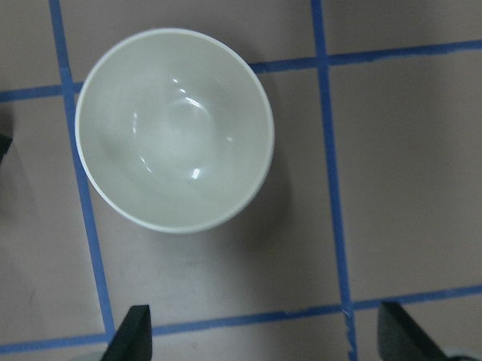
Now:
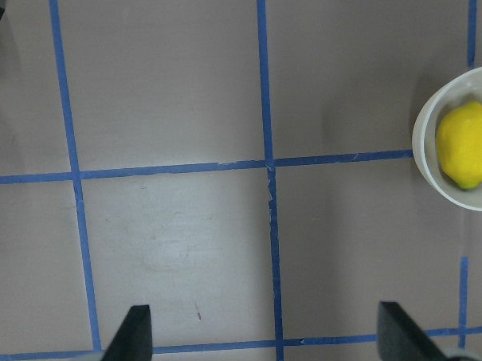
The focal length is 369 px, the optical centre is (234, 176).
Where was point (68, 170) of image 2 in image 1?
[101, 330]
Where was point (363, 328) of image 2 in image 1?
out of view
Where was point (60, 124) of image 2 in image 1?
[89, 276]
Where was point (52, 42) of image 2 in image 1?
[76, 177]
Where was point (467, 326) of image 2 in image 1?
out of view
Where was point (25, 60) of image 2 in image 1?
[41, 200]
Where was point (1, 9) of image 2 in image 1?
[7, 140]
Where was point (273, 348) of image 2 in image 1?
out of view
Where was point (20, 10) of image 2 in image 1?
[33, 140]
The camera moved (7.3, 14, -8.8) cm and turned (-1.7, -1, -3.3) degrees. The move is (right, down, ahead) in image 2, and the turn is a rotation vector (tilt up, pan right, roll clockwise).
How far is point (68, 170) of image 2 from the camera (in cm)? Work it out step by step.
Match in image 1: (101, 330)
Lens distortion: small
Without the rotation = (101, 330) rotated by (1.7, 1, 3.3) degrees = (102, 309)
Disparity in y = 309 - 170 = 139 px
Pixels from centre = 309 - 176 = 133 px
Depth = (focal length × move down - pixels from centre × move ahead) / disparity = (369 × 14 - 133 × (-8.8)) / 139 = (5166 - (-1170.4)) / 139 = 6336.4 / 139 = 45.6 cm
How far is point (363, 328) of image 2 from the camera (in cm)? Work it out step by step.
Match in image 1: out of view, so can't triangulate
Depth ≈ 48.4 cm
